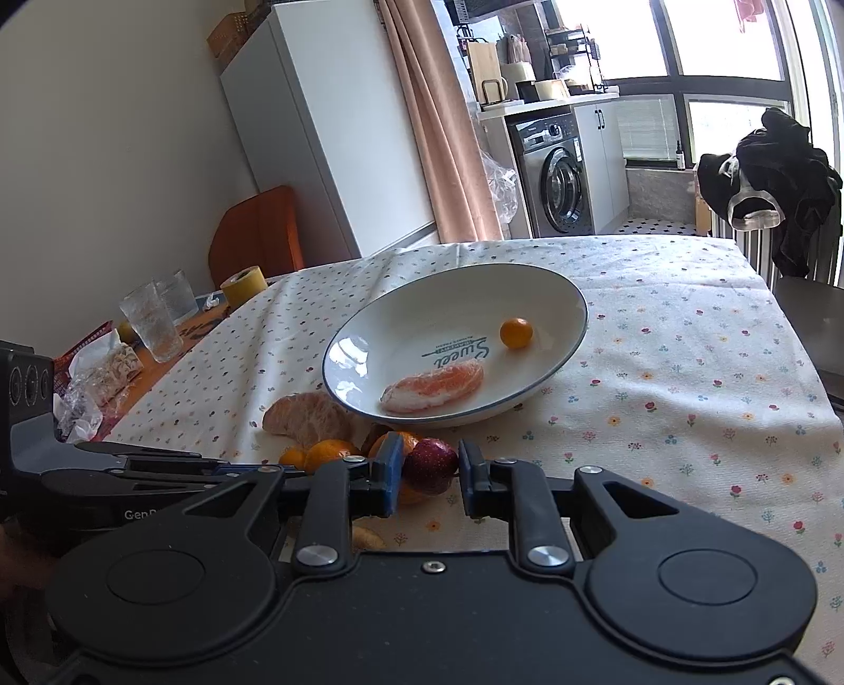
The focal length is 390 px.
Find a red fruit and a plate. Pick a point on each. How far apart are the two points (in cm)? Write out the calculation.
Red fruit: at (429, 467), depth: about 12.1 cm
Plate: at (441, 320), depth: about 36.4 cm
Difference across the image: about 6.4 cm
Depth difference = 36.4 - 12.1 = 24.3 cm
Straight-line distance = sqrt(difference across the image^2 + depth difference^2) = sqrt(6.4^2 + 24.3^2) = 25.1 cm
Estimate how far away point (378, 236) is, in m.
1.162
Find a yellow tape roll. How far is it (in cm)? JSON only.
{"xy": [238, 289], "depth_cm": 61.2}
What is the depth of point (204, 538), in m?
0.055
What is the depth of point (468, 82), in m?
1.205
